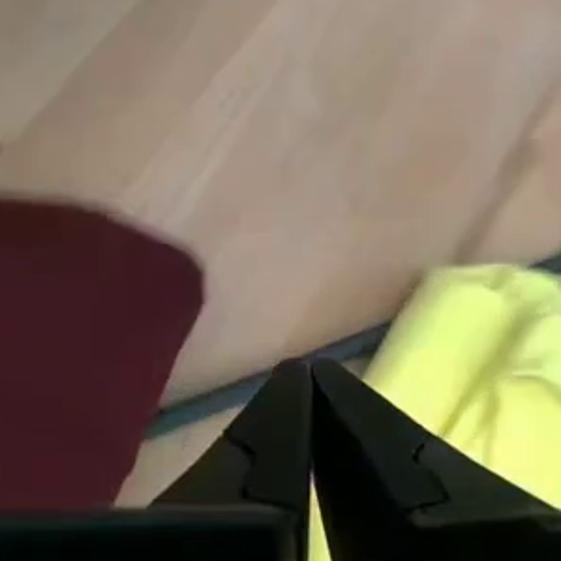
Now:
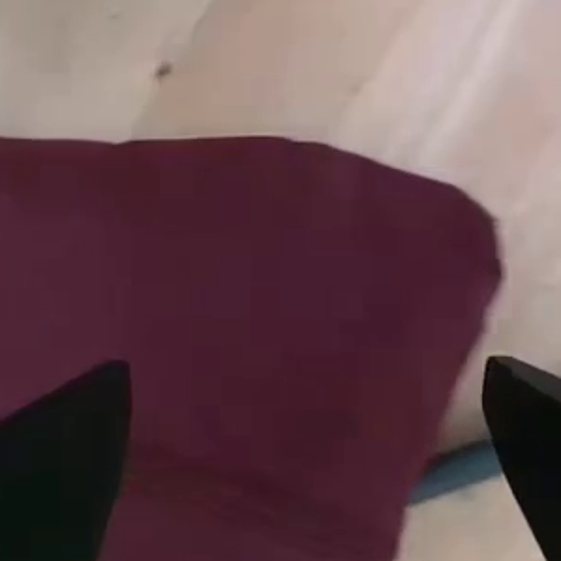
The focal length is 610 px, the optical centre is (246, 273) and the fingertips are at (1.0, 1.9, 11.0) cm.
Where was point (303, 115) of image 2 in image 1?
[91, 191]
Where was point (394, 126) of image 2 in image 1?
[149, 205]
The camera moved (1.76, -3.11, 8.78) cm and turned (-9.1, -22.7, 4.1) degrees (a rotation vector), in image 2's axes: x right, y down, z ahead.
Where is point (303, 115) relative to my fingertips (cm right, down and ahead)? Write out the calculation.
Match in image 1: (91, 191)
Lens distortion: small, but the shift is too small to rely on once the turn is undone
Estimated depth ≈ 15.3 cm
Right of the camera = (x - centre x) * depth / focal length = (303 - 246) * 15.3 / 610 = 1.4 cm
Down from the camera = (y - centre y) * depth / focal length = (115 - 273) * 15.3 / 610 = -4.0 cm
Offset = (right, down, depth) - fingertips = (1.4, -4.0, 15.3) - (1.0, 1.9, 11.0) = (0.4, -5.9, 4.3) cm
Between the fingers? no
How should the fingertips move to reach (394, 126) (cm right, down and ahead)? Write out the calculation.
Match in image 1: (149, 205)
Lens distortion: small
Corrected for the turn = (149, 205) rotated by (9.1, 22.7, -4.1) degrees = (387, 100)
Shift in y = 100 - 126 = -26 px
Pixels from centre = 100 - 273 = -173 px
Depth = (focal length * move down - pixels from centre * move ahead) / shift = (610 * (-3.11) - (-173) * 8.78) / (-26) = (-1897.1 - (-1518.94)) / (-26) = -378.16 / (-26) = 14.5 cm
Right of the camera = (x - centre x) * depth / focal length = (394 - 246) * 14.5 / 610 = 3.5 cm
Down from the camera = (y - centre y) * depth / focal length = (126 - 273) * 14.5 / 610 = -3.5 cm
Offset = (right, down, depth) - fingertips = (3.5, -3.5, 14.5) - (1.0, 1.9, 11.0) = (2.5, -5.4, 3.5) cm
Between the fingers? no
